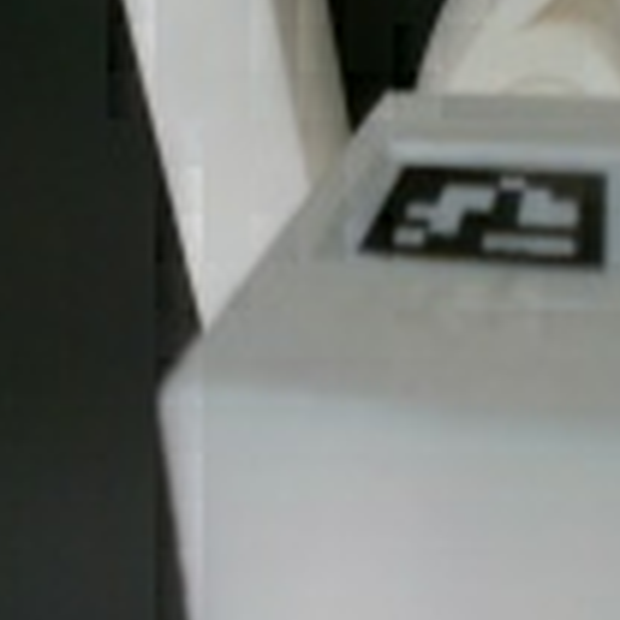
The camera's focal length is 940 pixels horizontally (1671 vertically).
Question: Which is the far one, pixel column 312, row 128 or pixel column 169, row 265?
Answer: Pixel column 169, row 265

Question: How far apart, point to point, are pixel column 163, row 611 and pixel column 163, row 342? No need to be exact.
Answer: 38 millimeters

Question: What's the depth of pixel column 163, row 611 in this frame? No need to be exact.
Answer: 206 millimeters

